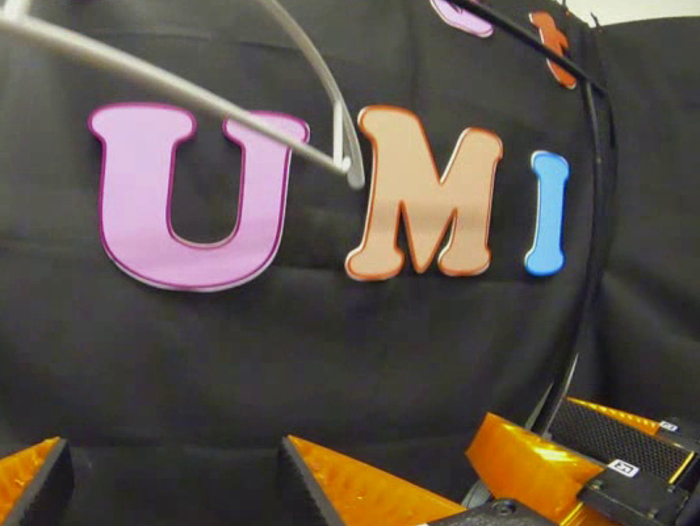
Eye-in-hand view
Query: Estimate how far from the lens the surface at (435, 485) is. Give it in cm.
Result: About 72.1 centimetres.
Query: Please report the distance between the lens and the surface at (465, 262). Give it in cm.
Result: About 72.1 centimetres.
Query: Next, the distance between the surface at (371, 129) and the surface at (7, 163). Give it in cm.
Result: About 50.2 centimetres.
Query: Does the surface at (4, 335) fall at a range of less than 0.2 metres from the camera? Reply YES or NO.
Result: NO.
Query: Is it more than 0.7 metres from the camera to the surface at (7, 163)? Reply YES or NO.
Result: NO.
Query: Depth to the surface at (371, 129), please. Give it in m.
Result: About 0.575 metres.
